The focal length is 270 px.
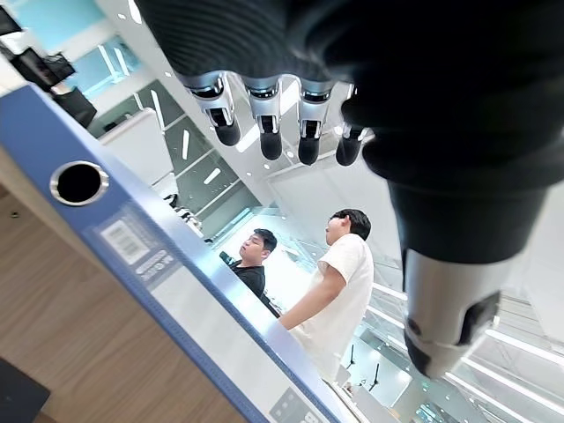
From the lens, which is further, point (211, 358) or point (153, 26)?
point (211, 358)

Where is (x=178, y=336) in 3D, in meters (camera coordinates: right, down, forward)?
(-0.056, 0.056, 0.141)

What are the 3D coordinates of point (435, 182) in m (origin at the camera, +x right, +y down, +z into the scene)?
(0.032, -0.010, 0.061)

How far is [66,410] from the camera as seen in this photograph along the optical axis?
0.152 m

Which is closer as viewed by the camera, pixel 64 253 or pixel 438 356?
pixel 438 356

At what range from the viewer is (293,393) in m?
0.129

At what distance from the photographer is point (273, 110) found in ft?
0.499

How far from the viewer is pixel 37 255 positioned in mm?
140

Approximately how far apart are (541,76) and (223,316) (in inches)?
5.02

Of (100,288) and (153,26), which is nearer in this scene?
(153,26)

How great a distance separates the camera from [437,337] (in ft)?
0.331

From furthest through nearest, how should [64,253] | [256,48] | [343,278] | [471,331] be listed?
1. [343,278]
2. [64,253]
3. [471,331]
4. [256,48]

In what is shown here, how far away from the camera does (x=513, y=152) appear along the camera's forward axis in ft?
0.172

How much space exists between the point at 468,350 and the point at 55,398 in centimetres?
20.7

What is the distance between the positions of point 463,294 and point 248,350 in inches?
3.48

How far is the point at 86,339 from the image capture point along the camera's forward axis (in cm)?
14.9

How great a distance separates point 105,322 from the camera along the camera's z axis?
0.489 feet

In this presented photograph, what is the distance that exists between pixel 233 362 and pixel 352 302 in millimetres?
999

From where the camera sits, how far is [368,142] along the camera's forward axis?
6.9 centimetres

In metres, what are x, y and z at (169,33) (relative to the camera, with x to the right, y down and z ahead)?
(-0.029, -0.048, 0.069)

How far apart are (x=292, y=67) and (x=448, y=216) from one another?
0.055 m

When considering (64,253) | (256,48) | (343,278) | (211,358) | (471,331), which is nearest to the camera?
(256,48)

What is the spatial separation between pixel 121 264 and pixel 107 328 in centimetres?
4.1
